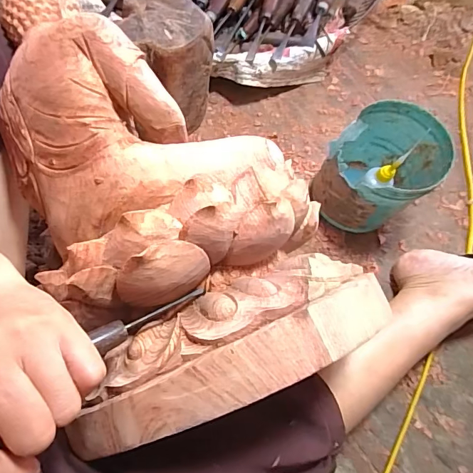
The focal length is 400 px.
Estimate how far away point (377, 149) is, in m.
0.412
